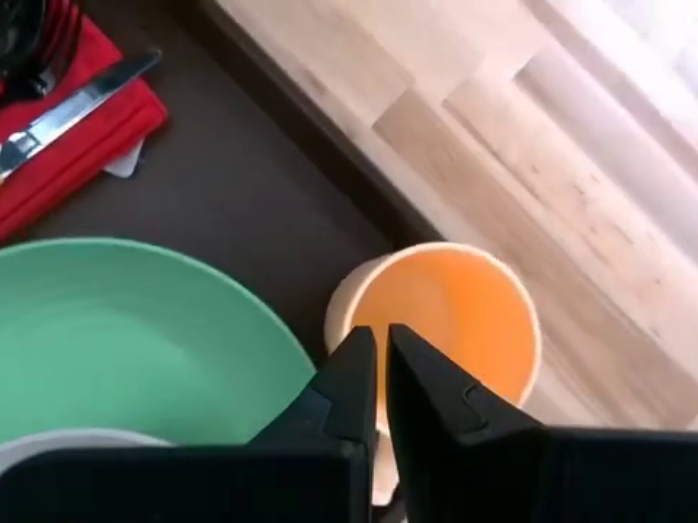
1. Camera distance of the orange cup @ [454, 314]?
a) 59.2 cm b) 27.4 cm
b
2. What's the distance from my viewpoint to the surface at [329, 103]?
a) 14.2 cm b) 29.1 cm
b
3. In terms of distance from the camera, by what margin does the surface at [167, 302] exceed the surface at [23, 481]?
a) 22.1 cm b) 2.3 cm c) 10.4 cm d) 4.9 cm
a
